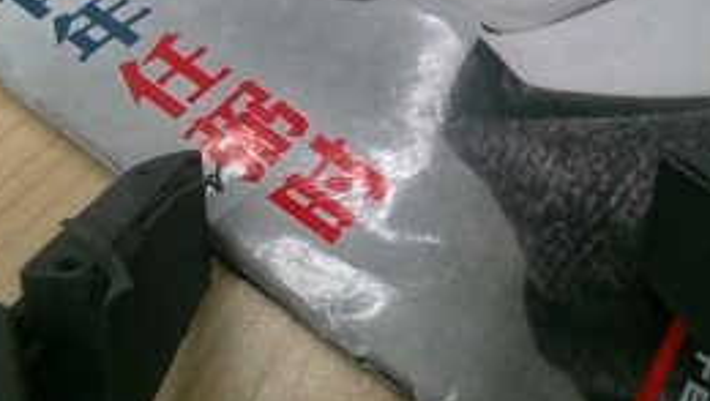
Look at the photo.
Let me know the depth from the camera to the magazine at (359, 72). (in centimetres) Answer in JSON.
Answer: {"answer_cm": 11.8}
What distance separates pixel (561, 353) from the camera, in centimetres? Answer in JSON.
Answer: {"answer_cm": 9.7}
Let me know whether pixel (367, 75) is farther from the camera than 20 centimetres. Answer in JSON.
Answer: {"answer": false}
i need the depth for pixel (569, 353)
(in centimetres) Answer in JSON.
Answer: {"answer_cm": 9.7}
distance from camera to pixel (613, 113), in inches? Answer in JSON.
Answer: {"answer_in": 4.5}
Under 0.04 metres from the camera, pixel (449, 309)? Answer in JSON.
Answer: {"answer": false}
